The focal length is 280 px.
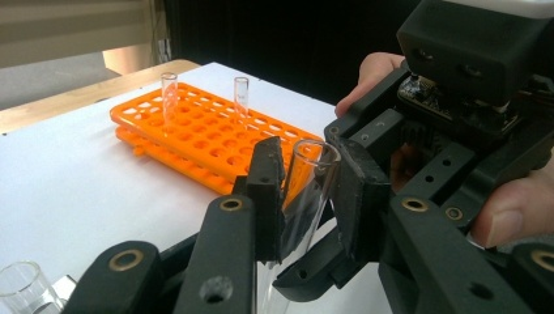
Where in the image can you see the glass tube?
[303,195]

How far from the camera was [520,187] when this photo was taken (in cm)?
10.6

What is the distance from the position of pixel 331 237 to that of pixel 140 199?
0.858ft

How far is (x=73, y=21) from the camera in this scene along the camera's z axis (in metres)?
1.363

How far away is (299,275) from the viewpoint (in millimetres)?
103

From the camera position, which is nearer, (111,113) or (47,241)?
(47,241)

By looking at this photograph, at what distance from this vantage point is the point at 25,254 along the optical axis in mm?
237

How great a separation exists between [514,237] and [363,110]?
0.075 metres

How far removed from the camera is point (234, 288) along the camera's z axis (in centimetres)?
4.9

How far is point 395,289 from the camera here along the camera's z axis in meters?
0.069

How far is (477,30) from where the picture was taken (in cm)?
8.9

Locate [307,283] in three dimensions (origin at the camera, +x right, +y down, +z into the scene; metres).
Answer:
(0.011, 0.046, 0.102)

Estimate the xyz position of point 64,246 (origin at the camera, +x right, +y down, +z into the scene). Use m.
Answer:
(-0.186, 0.079, 0.247)

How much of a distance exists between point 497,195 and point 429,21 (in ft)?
0.225

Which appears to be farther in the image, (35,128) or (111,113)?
(35,128)

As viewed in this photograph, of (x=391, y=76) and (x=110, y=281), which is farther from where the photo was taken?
(x=391, y=76)

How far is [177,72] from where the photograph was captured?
2.004ft

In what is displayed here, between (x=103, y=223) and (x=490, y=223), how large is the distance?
300 millimetres
